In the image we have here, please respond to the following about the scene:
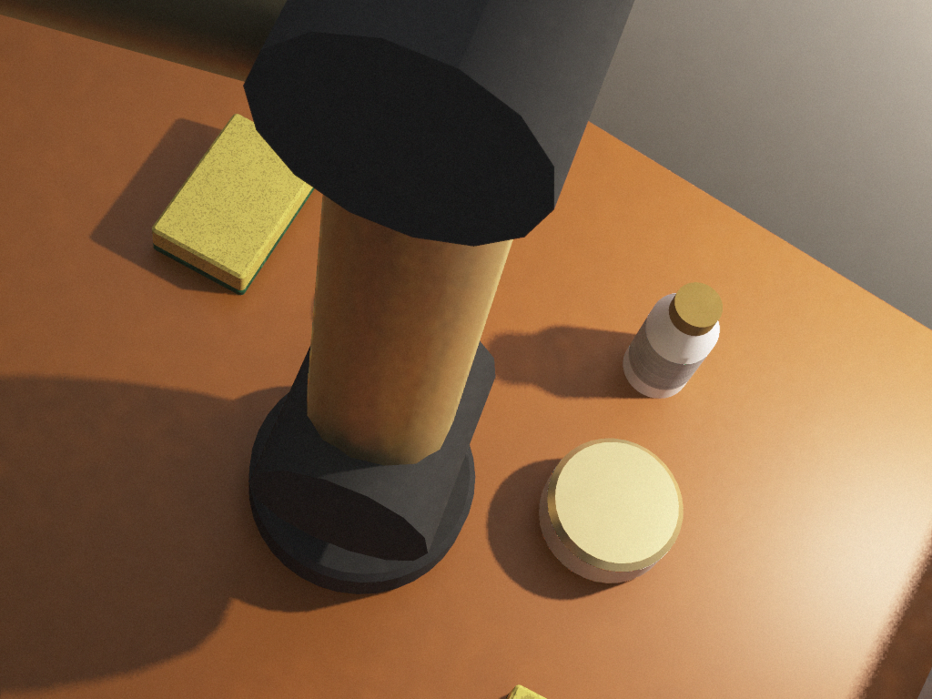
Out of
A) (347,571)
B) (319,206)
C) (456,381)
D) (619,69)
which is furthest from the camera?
(619,69)

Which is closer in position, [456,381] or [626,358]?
[456,381]

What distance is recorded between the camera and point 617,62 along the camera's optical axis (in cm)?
134.4

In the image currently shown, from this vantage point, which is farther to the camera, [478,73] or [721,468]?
[721,468]

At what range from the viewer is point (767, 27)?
47.50 inches

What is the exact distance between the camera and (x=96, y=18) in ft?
1.618

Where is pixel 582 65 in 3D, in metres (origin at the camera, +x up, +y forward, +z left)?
(0.086, 0.448, -0.035)

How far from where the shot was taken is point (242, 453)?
35.86 inches

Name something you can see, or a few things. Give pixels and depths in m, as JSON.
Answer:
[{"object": "sponge", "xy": [231, 208], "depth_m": 0.947}, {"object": "can", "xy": [611, 511], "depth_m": 0.895}]

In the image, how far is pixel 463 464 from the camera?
892mm

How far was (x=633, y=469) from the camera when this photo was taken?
0.908 m

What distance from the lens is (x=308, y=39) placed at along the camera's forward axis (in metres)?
0.425

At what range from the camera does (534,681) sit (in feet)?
2.892

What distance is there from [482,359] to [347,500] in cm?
11.2

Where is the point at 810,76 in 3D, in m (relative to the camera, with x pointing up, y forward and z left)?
(0.225, 1.224, -0.285)

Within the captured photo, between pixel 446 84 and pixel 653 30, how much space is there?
2.963 ft

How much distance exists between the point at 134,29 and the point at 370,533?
37.6cm
